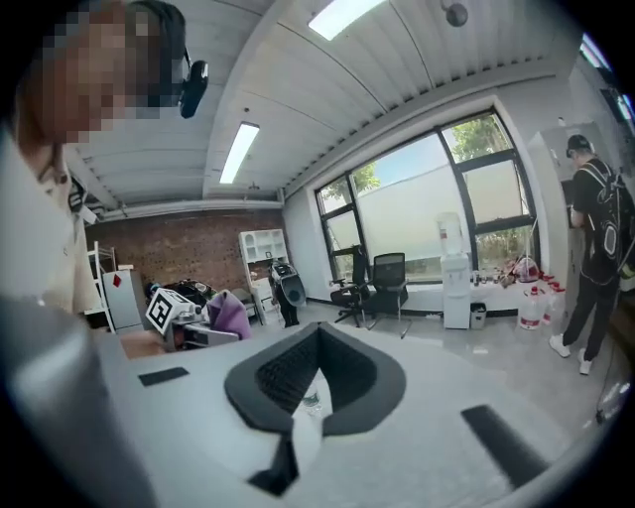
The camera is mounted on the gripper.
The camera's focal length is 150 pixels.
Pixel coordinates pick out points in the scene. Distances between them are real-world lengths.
I'd like to know the distance between the point at (428, 323) and the point at (273, 248).
Roughly 3.32 meters.
Say the depth of the point at (417, 225).
Roughly 2.05 meters.
Which one is closer up, the point at (354, 159) or the point at (428, 323)?
The point at (428, 323).
Tell me the distance from the viewpoint to the point at (259, 176).
Roughly 2.77 meters.
need distance the point at (417, 225) to the point at (305, 140)
Roughly 2.21 meters.
depth from camera for the point at (337, 118)
Roughly 1.66 meters.
Does the gap between the lens and the point at (273, 248) exceed 1 meter? Write 1 for yes and 0 for no.
1
depth of the point at (305, 140)
Roughly 2.04 meters.
